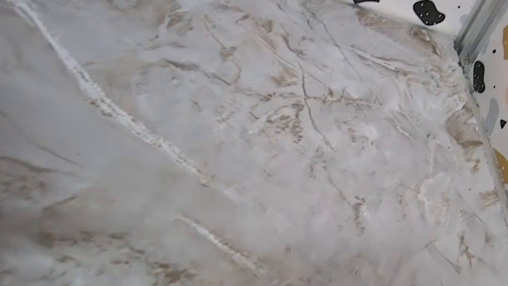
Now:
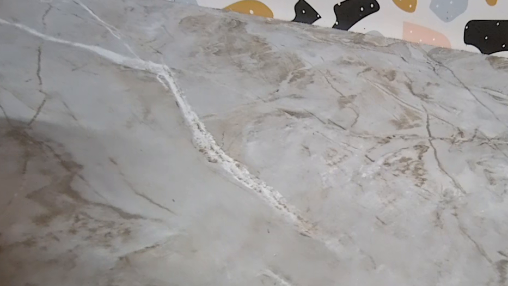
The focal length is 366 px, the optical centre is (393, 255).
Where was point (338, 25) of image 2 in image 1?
out of view
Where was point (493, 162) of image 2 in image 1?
[355, 121]
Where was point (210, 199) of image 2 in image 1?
[115, 153]
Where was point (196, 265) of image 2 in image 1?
[117, 212]
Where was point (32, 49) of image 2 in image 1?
out of view
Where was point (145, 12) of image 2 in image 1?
out of view
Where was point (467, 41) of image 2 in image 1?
out of view
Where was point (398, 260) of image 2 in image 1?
[282, 204]
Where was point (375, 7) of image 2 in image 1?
out of view
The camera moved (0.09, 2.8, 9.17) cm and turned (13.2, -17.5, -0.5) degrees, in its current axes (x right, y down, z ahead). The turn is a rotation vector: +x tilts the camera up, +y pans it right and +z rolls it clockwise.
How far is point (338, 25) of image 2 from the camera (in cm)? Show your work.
Same point in image 1: out of view, so can't triangulate
Depth by eye ≈ 39.0 cm
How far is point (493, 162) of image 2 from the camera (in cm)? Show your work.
Same point in image 1: (355, 121)
Lens distortion: small, but non-square pixels can throw off triangulation
Depth by eye ≈ 27.0 cm
